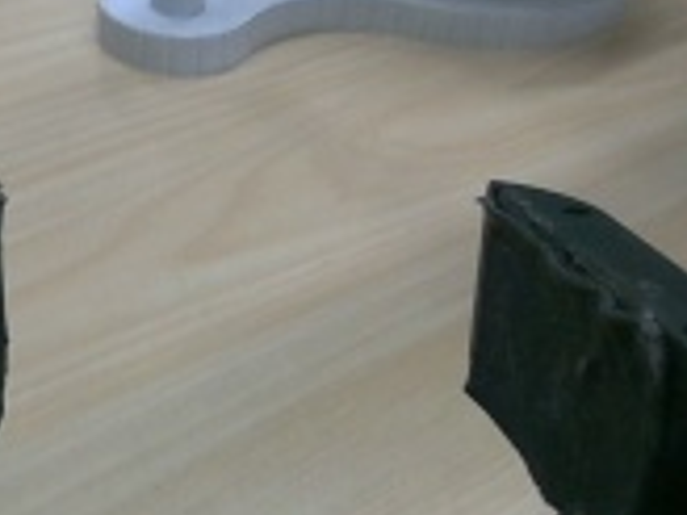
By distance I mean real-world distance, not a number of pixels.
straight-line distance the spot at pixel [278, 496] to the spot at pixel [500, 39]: 21.8 cm
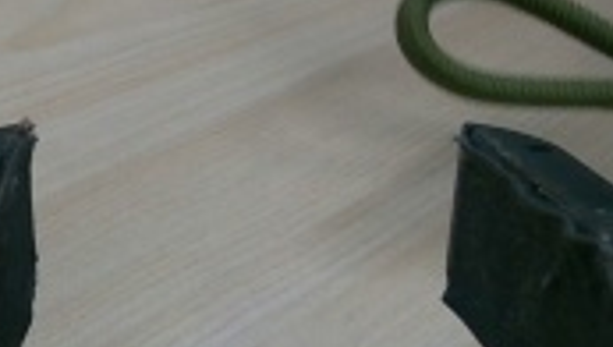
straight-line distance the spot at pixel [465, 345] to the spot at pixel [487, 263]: 7.5 cm
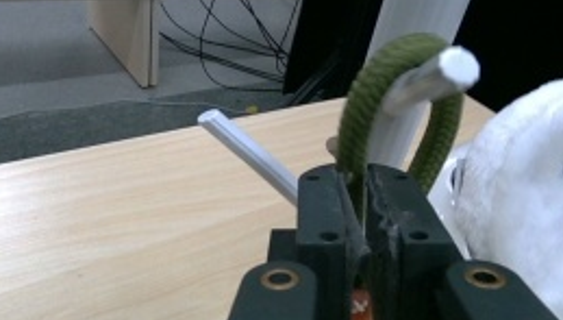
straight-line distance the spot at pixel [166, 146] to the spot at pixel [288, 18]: 152.0 cm
